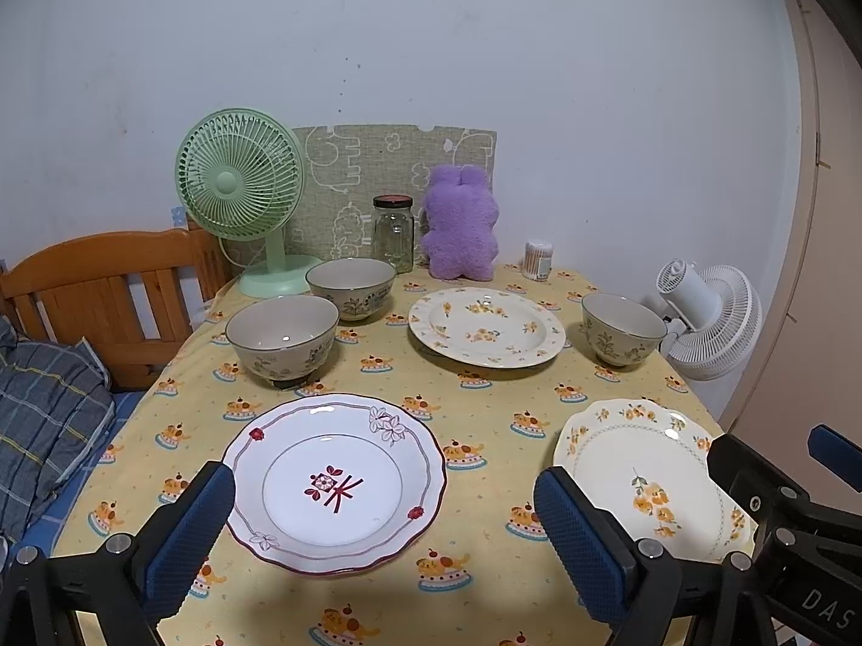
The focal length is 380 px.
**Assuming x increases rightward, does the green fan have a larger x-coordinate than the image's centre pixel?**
no

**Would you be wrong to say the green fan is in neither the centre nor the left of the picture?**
yes

